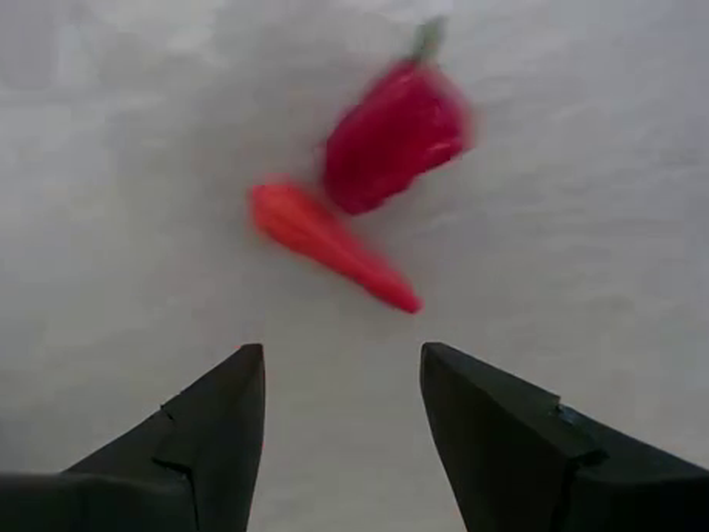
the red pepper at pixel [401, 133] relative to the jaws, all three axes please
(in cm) Travel 1.5 centimeters right, 4.8 centimeters up and 2.4 centimeters forward.
